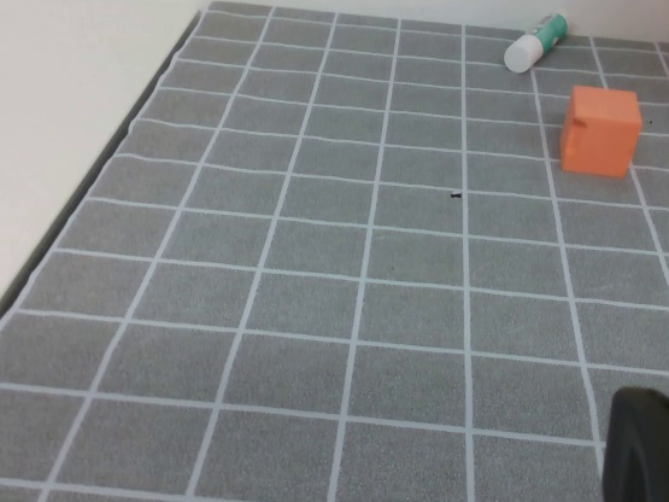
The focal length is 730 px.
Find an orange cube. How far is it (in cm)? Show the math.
Position in the image: (604, 120)
Opposite edges: (596, 174), (607, 89)
Size in pixels = √((607 − 596)² + (174 − 89)²) = 86 px
Real size ≈ 5.0 cm
Distance from the camera = focal length × real size / size in pixels = 730 × 5.0 / 86 = 42.4 cm
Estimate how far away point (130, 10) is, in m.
0.58
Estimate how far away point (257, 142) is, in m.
0.45
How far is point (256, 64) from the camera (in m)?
0.52
